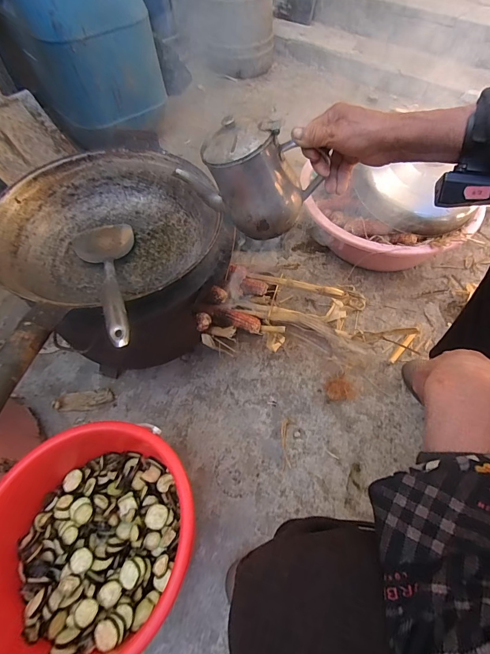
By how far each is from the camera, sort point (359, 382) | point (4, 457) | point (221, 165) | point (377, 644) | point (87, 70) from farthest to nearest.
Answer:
point (87, 70), point (359, 382), point (4, 457), point (221, 165), point (377, 644)

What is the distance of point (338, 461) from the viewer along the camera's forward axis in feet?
2.197

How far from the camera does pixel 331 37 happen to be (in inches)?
55.80

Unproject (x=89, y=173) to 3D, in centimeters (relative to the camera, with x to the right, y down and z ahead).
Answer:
(-27.4, -27.6, 62.0)

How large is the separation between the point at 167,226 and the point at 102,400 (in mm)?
387

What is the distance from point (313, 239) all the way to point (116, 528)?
29.21 inches

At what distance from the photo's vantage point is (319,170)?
0.374 metres

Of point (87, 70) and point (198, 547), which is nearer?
point (198, 547)

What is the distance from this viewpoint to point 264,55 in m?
1.382

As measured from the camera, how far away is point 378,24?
1.338 meters

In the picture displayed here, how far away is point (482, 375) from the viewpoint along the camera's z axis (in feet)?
0.864

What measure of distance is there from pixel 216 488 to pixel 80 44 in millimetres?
1102

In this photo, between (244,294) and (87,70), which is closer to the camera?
(244,294)

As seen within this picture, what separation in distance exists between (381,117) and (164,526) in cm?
57.0

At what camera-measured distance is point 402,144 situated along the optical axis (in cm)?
31.9

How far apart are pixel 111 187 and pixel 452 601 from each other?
706 mm

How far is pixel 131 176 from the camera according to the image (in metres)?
0.638

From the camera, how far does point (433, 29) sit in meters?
1.214

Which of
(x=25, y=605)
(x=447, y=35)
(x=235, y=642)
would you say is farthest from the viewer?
(x=447, y=35)

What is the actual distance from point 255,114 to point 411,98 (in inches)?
25.85

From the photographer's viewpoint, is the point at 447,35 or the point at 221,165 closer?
the point at 221,165

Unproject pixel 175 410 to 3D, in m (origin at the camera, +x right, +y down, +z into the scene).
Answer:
(-0.138, 0.166, 0.744)

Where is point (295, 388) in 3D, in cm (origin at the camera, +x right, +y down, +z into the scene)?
(11.1, 12.7, 74.7)
